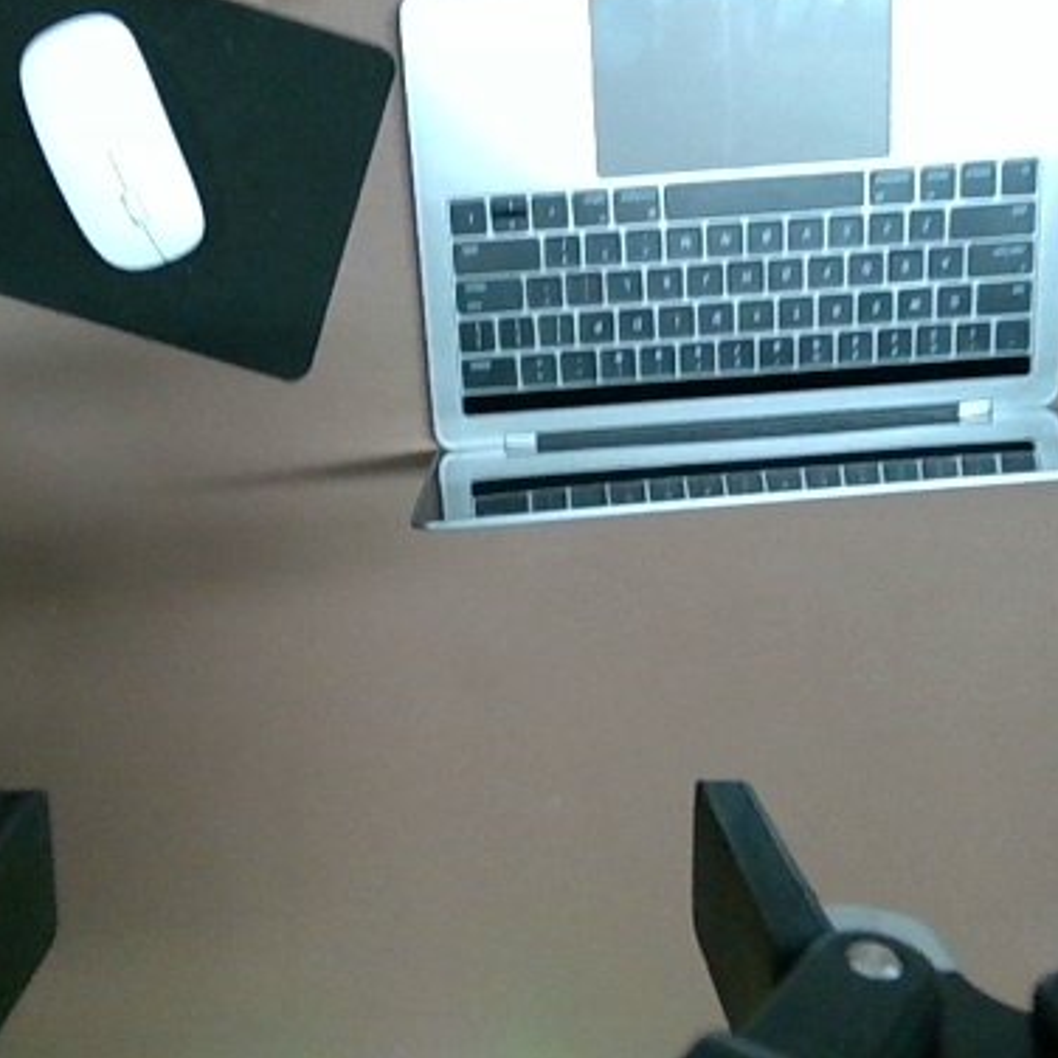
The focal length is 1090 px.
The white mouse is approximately 5.5 cm in width.
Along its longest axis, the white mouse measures 11.2 cm.
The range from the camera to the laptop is 50.4 cm.
